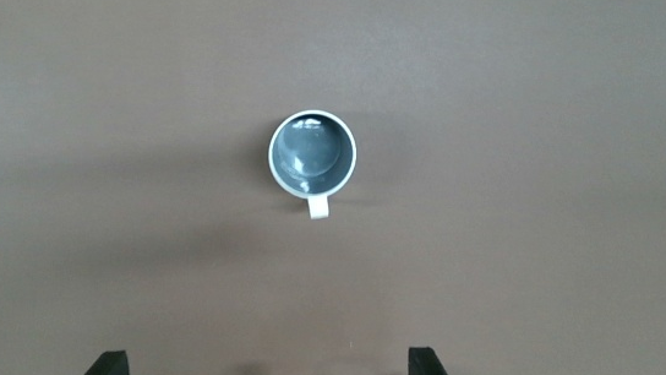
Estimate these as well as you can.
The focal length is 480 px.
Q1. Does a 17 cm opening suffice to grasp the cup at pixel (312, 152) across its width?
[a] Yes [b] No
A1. [a]

